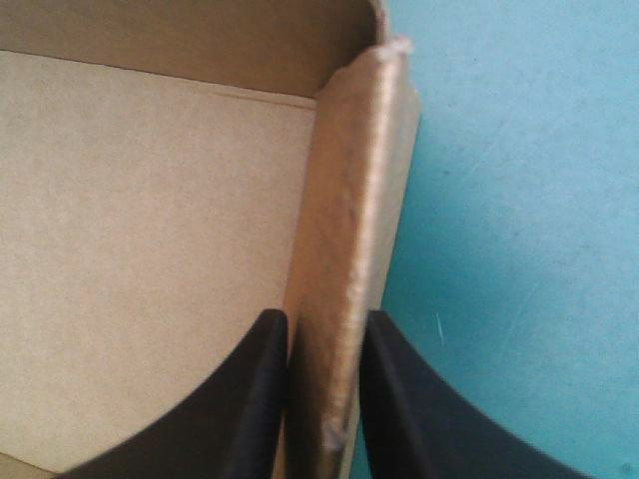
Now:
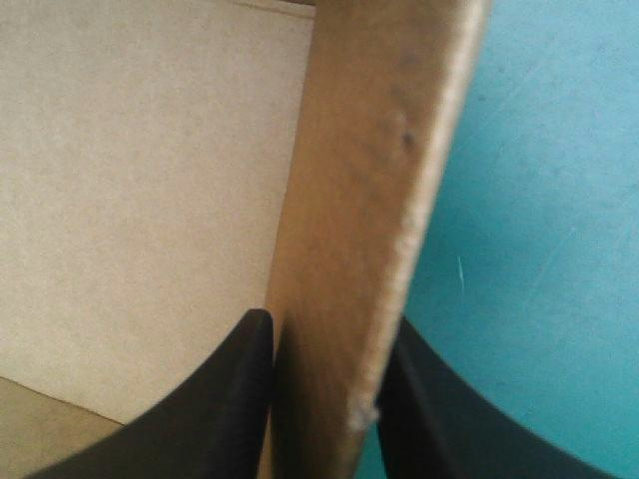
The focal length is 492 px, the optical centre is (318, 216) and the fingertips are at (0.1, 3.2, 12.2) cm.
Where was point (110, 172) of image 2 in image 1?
[109, 244]
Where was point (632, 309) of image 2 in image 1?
[594, 358]
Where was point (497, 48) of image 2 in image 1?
[458, 130]
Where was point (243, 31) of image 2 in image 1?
[227, 117]
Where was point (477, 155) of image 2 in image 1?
[447, 221]
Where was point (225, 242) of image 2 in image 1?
[216, 305]
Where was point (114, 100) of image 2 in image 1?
[113, 180]
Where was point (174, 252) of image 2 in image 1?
[167, 317]
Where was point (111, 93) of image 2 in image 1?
[110, 174]
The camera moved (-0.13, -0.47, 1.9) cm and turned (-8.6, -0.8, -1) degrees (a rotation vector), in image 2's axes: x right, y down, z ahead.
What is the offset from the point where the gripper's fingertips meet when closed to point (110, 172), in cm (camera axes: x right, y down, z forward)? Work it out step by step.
In image 1: (109, 244)
Lens distortion: small
Corrected for the turn = (109, 244) rotated by (8.6, 0.8, 1) degrees = (117, 166)
Disparity in x = 117 - 110 = 7 px, too small to triangulate
Depth by eye ≈ 18.7 cm
Right of the camera = (x - centre x) × depth / focal length = (110 - 318) × 18.7 / 492 = -7.9 cm
Down from the camera = (y - centre y) × depth / focal length = (172 - 216) × 18.7 / 492 = -1.7 cm
Offset = (right, down, depth) - fingertips = (-7.9, -1.7, 18.7) - (0.1, 3.2, 12.2) = (-8.0, -4.9, 6.5) cm
Between the fingers? no
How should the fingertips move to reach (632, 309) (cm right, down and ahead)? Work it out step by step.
In image 1: (594, 358)
Lens distortion: small
Corrected for the turn = (594, 358) rotated by (8.6, 0.8, 1) degrees = (592, 286)
Disparity in x = 592 - 632 = -40 px
Pixels from centre = 592 - 318 = 274 px
Depth = (focal length × move right - pixels from centre × move ahead) / disparity = (492 × (-0.13) - 274 × 1.9) / (-40) = (-63.96 - 520.6) / (-40) = -584.56 / (-40) = 14.6 cm
Right of the camera = (x - centre x) × depth / focal length = (632 - 318) × 14.6 / 492 = 9.3 cm
Down from the camera = (y - centre y) × depth / focal length = (309 - 216) × 14.6 / 492 = 2.8 cm
Offset = (right, down, depth) - fingertips = (9.3, 2.8, 14.6) - (0.1, 3.2, 12.2) = (9.2, -0.4, 2.4) cm
Between the fingers? no
